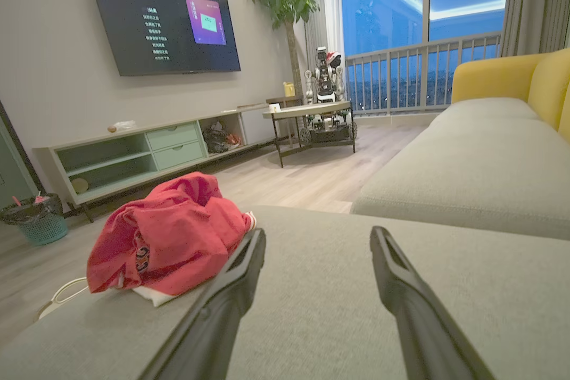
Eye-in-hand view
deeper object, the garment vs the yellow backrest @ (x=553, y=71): the yellow backrest
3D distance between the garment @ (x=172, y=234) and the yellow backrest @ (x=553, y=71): 1771 mm
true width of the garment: 127 mm
